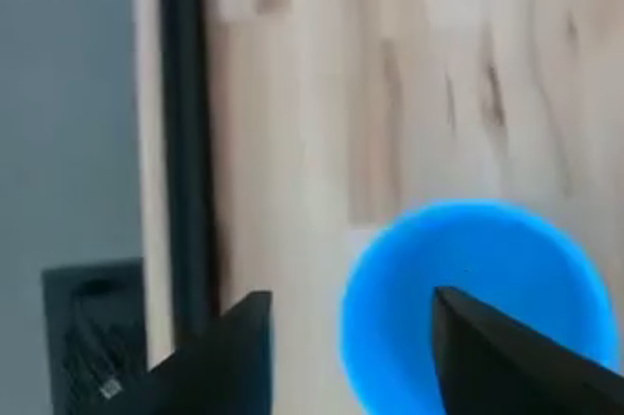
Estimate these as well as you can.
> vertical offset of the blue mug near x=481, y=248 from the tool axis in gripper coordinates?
Move the gripper 28 mm down.
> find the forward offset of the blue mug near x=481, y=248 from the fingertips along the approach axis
Roughly 96 mm ahead of the tips.
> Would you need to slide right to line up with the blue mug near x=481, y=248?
Yes
